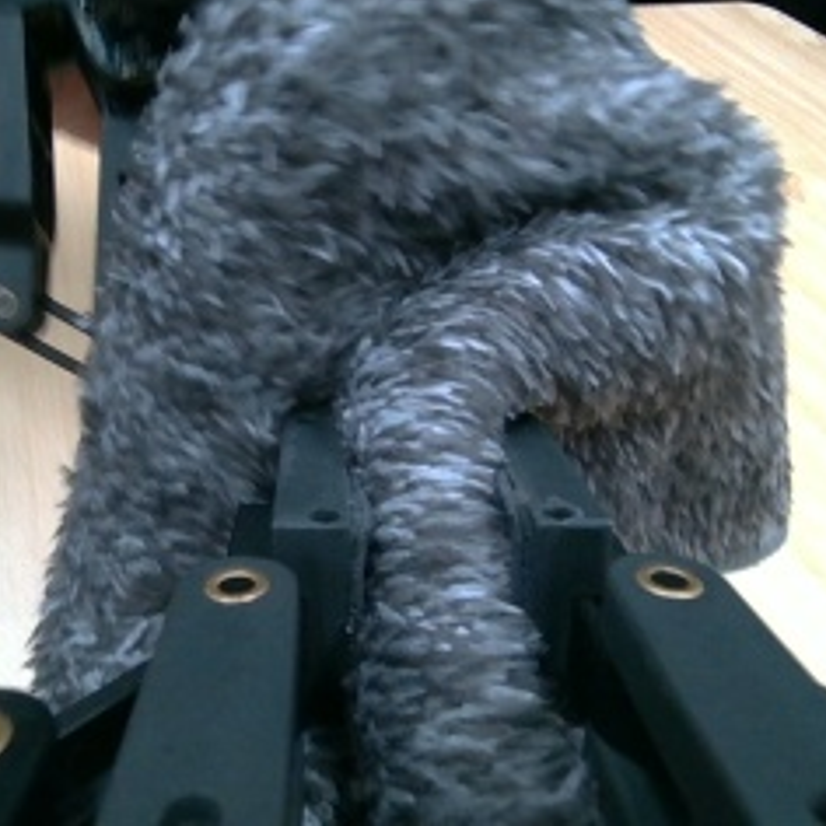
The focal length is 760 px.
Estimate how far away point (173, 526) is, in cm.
9.2
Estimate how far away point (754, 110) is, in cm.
45.0
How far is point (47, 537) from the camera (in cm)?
21.8
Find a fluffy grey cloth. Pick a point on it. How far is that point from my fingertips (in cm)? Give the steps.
Where the fingertips would meet: pixel (402, 450), depth ≈ 11.2 cm
Fluffy grey cloth: pixel (449, 229), depth ≈ 9.0 cm
Forward = object depth − fingertip depth = 9.0 − 11.2 = -2.2 cm
Right of the fingertips ≈ 0.4 cm
Down from the fingertips ≈ -2.7 cm
Distance = √(forward² + right² + down²) = √((-2.2)² + 0.4² + (-2.7)²) = 3.5 cm
